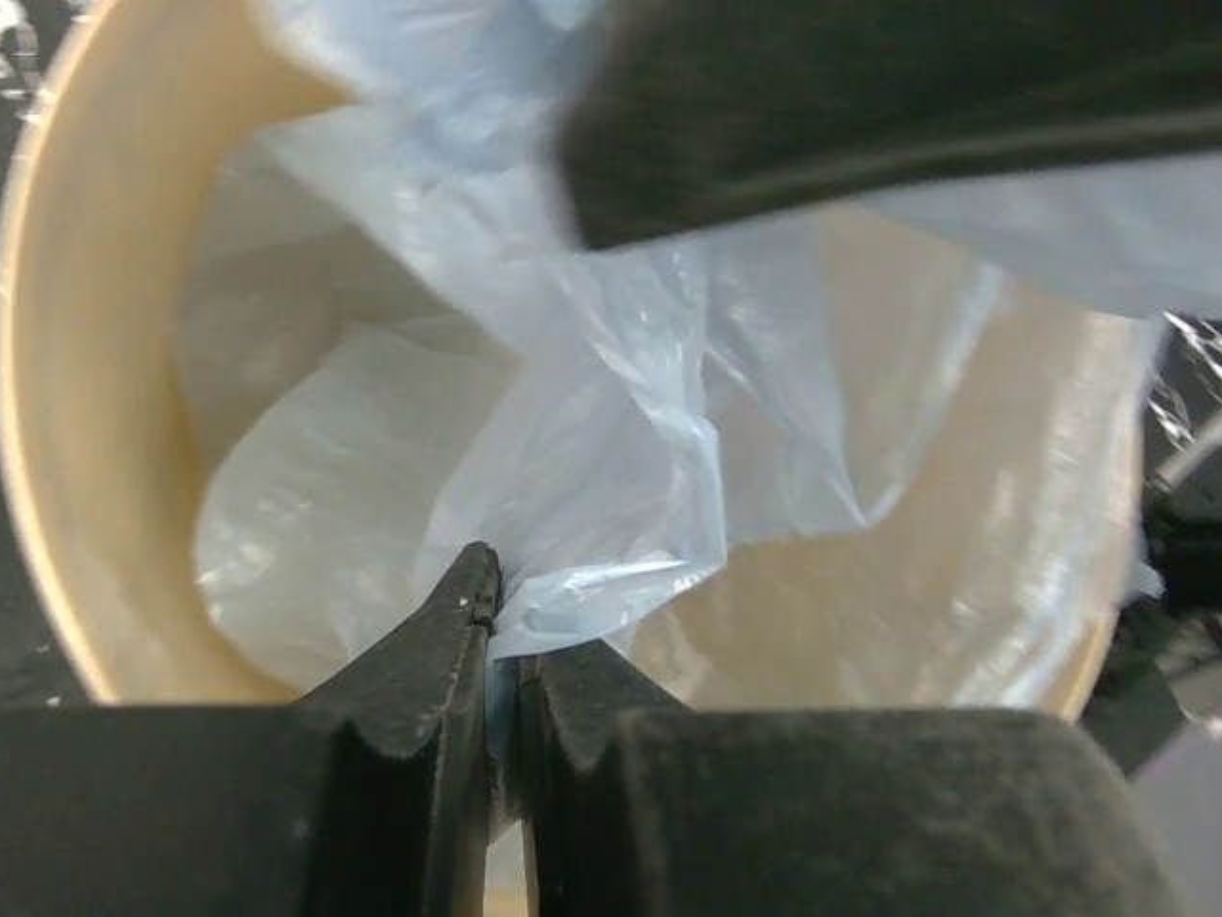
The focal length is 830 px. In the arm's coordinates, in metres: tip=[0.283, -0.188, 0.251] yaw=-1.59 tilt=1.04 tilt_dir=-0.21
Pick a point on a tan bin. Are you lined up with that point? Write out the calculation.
Tan bin: at (167, 81)
Spot straight below the gripper: (344, 572)
Error right in the image ≈ -0.063 m
Error up in the image ≈ 0.092 m
Image right, in the arm's axes = (cos(yaw), sin(yaw)) = (cos(-1.59), sin(-1.59)) = (-0.019, -1.000)
Image up, in the arm's axes = (-sin(yaw), cos(yaw)) = (1.000, -0.019)
Move = error right × image right + error up × image up = -0.063 × (-0.019, -1.000) + 0.092 × (1.000, -0.019) = (0.093, 0.061) m
Goal = tip + move = (0.283, -0.188) + (0.093, 0.061) = (0.376, -0.127) m
Length of the move = √(0.093² + 0.061²) = 0.111 m
Lined up (within 0.02 m)? 0.111 ≥ 0.02, so no
